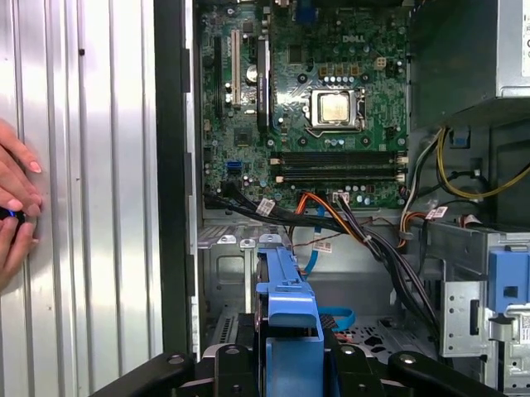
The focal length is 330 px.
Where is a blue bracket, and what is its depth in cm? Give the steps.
Position in the image: (293, 359)
Endpoints: (269, 324), (319, 320)
Size in pixels = √((319 - 269)² + (324 - 320)²) = 50 px
Real size ≈ 1.9 cm
Distance from the camera = focal length · real size / size in pixels = 330 · 1.9 / 50 = 12.5 cm
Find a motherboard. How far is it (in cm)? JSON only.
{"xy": [304, 83], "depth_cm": 39.5}
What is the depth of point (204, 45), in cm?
39.3
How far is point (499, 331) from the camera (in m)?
0.254
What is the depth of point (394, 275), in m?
0.326
